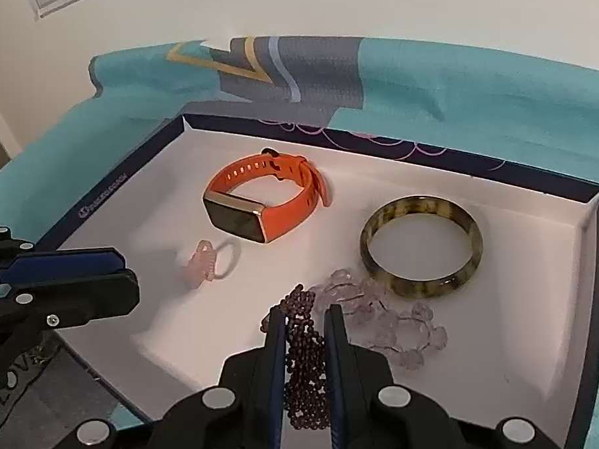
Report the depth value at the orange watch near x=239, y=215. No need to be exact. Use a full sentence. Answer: The camera's distance to the orange watch near x=239, y=215 comes out to 22 centimeters.
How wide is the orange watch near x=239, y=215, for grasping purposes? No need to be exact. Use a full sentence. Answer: The estimated width of the orange watch near x=239, y=215 is 7 centimeters.
